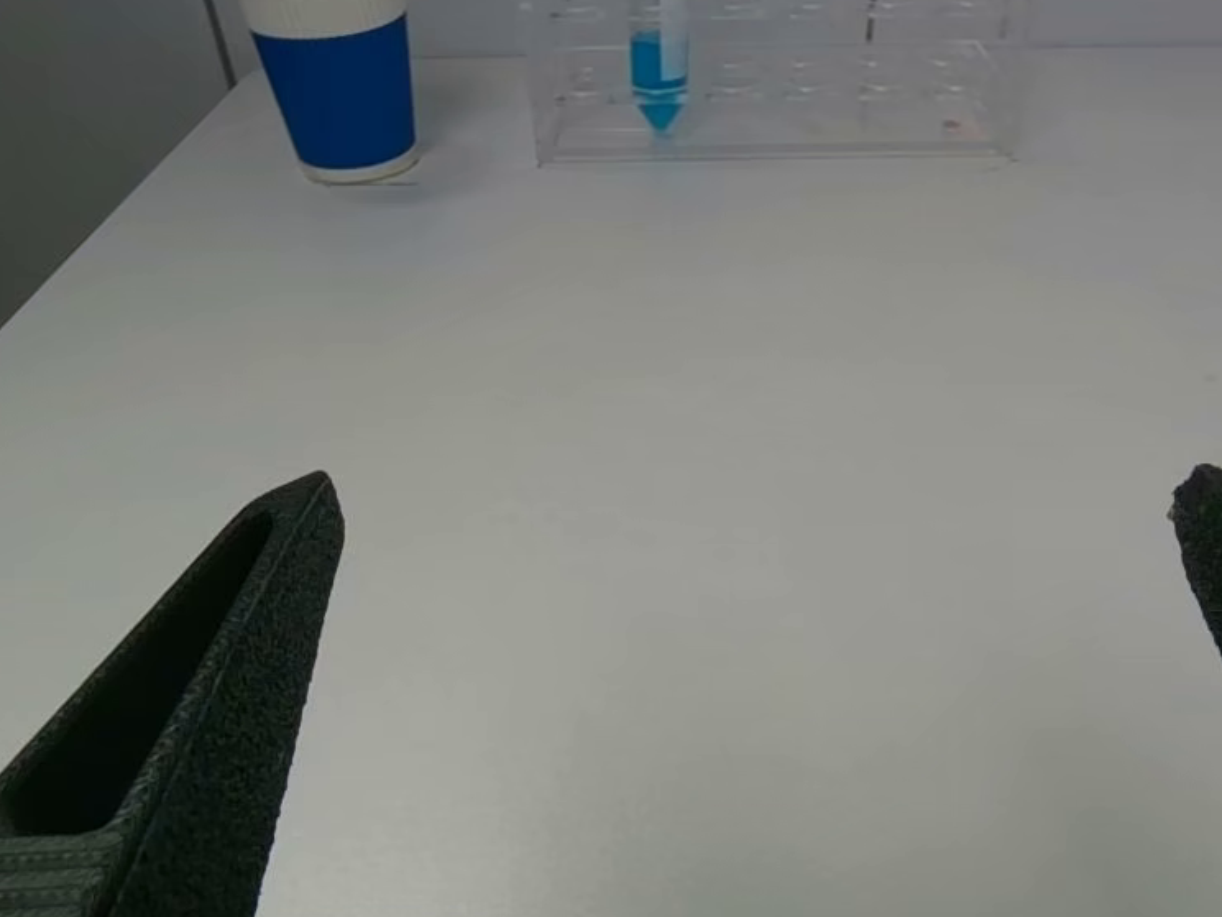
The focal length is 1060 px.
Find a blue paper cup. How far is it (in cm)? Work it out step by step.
Pixel: (322, 12)
Endpoints: (266, 71), (408, 60)
Apparent size = √((408 − 266)² + (71 − 60)²) = 142 px
Real size ≈ 6.5 cm
Depth = focal length × real size ÷ apparent size = 1060 × 6.5 ÷ 142 = 48.5 cm
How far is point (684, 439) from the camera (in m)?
0.36
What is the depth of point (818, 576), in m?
0.31
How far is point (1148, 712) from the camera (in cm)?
26.6
